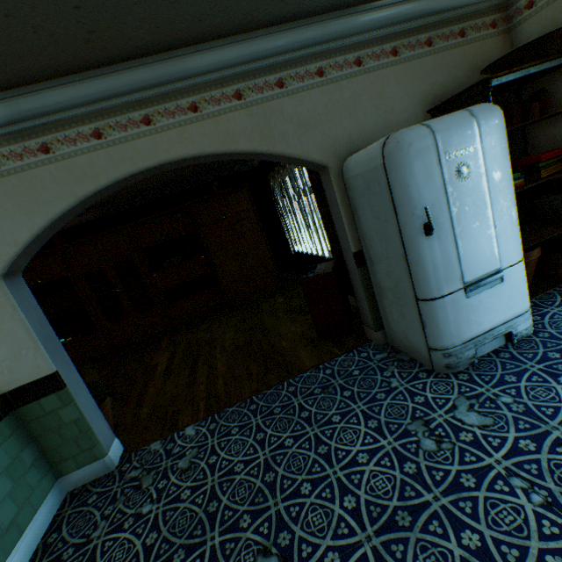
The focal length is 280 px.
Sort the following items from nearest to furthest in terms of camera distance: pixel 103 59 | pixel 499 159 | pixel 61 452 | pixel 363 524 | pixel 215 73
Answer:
pixel 363 524 → pixel 103 59 → pixel 499 159 → pixel 215 73 → pixel 61 452

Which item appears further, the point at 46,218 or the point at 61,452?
the point at 61,452

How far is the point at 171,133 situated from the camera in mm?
2398

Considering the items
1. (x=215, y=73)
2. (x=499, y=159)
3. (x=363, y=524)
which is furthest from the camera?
(x=215, y=73)

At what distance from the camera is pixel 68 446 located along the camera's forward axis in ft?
8.56

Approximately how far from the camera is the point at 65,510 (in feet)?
8.04

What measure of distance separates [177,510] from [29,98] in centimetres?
323

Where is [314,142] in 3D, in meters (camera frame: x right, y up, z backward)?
(0.32, 1.32, -2.69)

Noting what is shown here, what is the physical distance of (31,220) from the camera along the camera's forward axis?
2266mm

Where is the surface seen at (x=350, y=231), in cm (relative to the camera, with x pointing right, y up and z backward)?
(73, 52, -292)

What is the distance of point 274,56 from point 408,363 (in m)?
3.07

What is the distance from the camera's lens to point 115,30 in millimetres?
1819

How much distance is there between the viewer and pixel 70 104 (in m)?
2.16

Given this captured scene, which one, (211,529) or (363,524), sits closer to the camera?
(363,524)

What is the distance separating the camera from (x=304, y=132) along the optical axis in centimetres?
265

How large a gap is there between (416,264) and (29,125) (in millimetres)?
3181

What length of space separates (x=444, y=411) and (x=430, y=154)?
75.2 inches

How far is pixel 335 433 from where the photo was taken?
2256 mm

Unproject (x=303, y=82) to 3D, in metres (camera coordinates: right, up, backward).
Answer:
(0.21, 1.82, -2.58)

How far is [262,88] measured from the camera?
2.51 metres

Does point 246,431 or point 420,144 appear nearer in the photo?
point 420,144

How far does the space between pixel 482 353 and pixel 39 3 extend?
389cm

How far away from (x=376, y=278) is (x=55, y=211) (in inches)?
116
